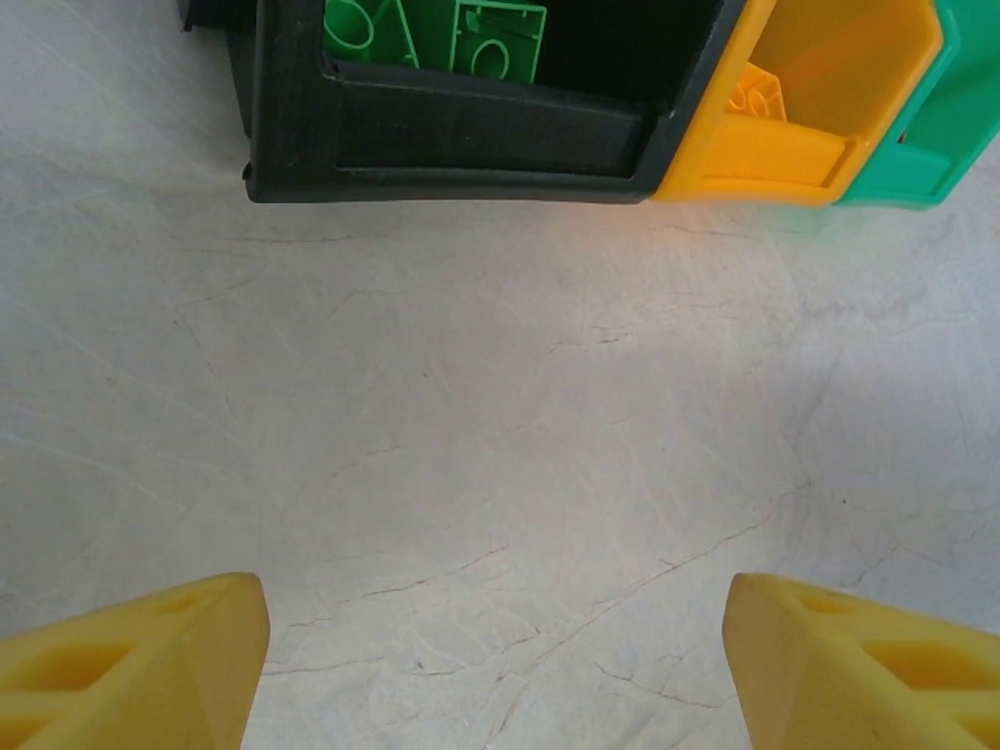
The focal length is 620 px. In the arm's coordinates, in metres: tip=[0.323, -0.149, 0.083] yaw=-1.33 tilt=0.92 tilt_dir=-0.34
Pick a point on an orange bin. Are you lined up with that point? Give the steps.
Orange bin: at (814, 78)
Going straight down, the gripper lands at: (334, 588)
Gap right in the picture ≈ 0.173 m
Gap up in the picture ≈ 0.193 m
Picture right, in the arm's axes = (cos(yaw), sin(yaw)) = (cos(-1.33), sin(-1.33)) = (0.238, -0.971)
Picture up, in the arm's axes = (-sin(yaw), cos(yaw)) = (0.971, 0.238)
Move = gap right · picture right + gap up · picture up = 0.173 · (0.238, -0.971) + 0.193 · (0.971, 0.238) = (0.229, -0.122) m
New position = tip + move = (0.323, -0.149) + (0.229, -0.122) = (0.552, -0.271) m
Distance to move = √(0.229² + (-0.122)²) = 0.259 m
Lined up (within 0.02 m)? 0.259 ≥ 0.02, so no
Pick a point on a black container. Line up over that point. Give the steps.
Black container: at (341, 132)
Going straight down, the gripper lands at: (334, 588)
Gap right in the picture ≈ -0.021 m
Gap up in the picture ≈ 0.088 m
Picture right, in the arm's axes = (cos(yaw), sin(yaw)) = (cos(-1.33), sin(-1.33)) = (0.238, -0.971)
Picture up, in the arm's axes = (-sin(yaw), cos(yaw)) = (0.971, 0.238)
Move = gap right · picture right + gap up · picture up = -0.021 · (0.238, -0.971) + 0.088 · (0.971, 0.238) = (0.080, 0.041) m
New position = tip + move = (0.323, -0.149) + (0.080, 0.041) = (0.403, -0.108) m
Distance to move = √(0.080² + 0.041²) = 0.090 m
Lined up already (within 0.02 m)? 0.090 ≥ 0.02, so no
